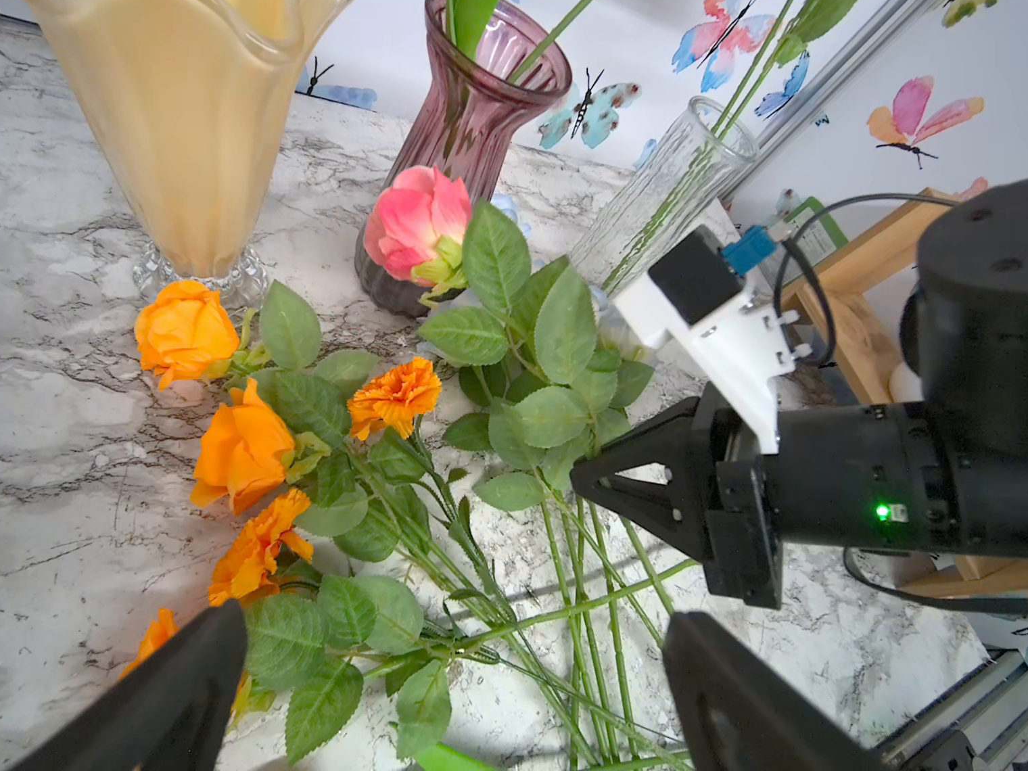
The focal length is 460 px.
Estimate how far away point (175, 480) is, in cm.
29.4
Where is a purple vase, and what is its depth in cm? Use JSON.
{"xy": [476, 109], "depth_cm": 27.3}
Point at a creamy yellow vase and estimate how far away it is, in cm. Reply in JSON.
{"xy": [183, 42], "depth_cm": 17.5}
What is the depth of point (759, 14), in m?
0.589
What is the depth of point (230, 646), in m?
0.096
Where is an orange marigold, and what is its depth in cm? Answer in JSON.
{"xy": [400, 394], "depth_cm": 28.7}
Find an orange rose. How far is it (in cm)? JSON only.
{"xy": [187, 338], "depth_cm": 28.9}
